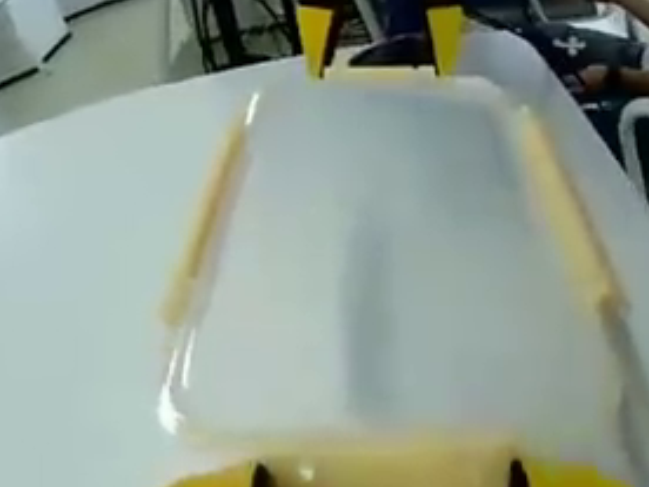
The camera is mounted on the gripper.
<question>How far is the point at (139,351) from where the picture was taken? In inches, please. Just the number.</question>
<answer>12.1</answer>
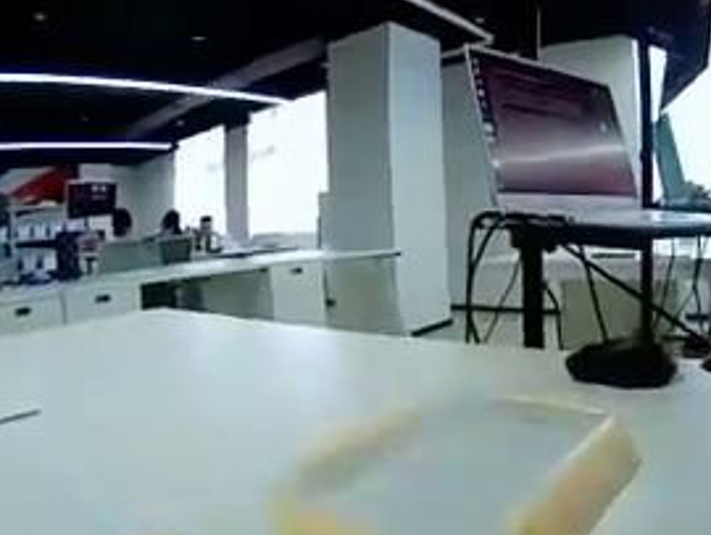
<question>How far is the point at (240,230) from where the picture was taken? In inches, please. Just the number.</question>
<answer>239.5</answer>
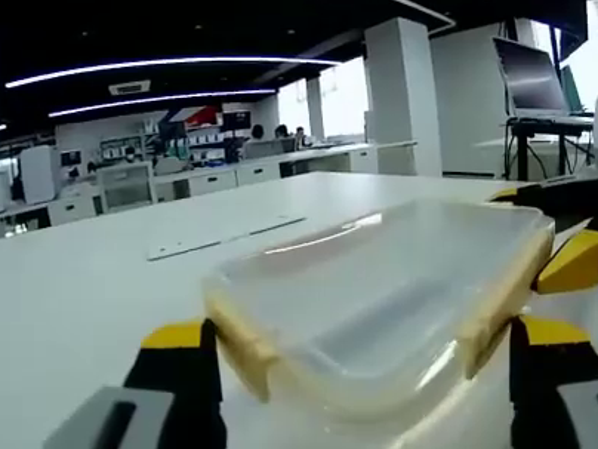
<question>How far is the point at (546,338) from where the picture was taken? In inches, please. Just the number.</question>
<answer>2.8</answer>
